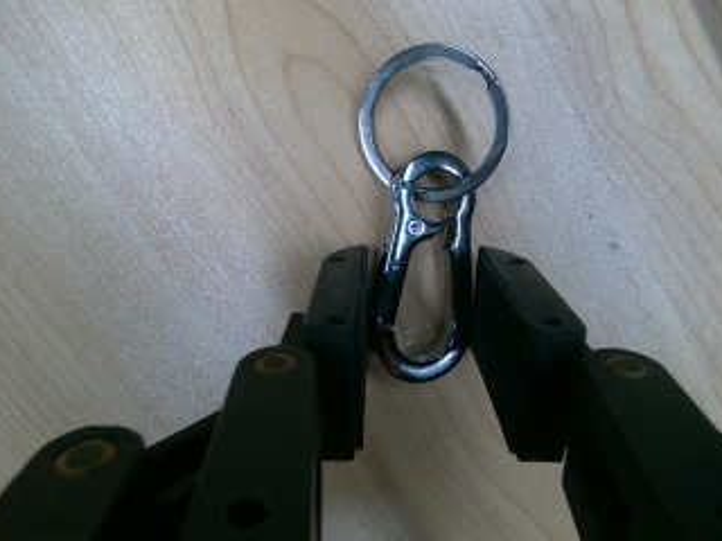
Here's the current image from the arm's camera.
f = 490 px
### If you stretched a string from pixel (380,336) straight to pixel (470,59), how long would it be?
Roughly 5.9 cm in a straight line.

### Tell me the distance between the camera and the small metal carabiner clip.
9.9 cm from the camera.

